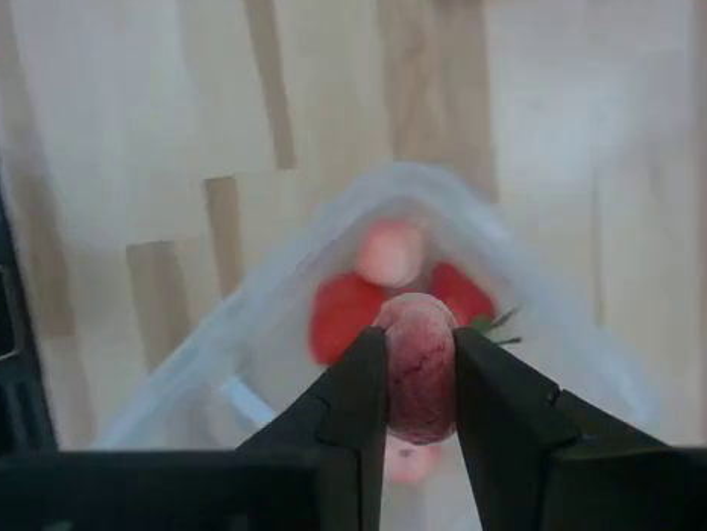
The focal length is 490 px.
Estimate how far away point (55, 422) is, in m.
0.246
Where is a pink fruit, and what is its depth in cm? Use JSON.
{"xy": [416, 383], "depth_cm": 9.4}
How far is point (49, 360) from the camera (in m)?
0.241
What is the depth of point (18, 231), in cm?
23.3
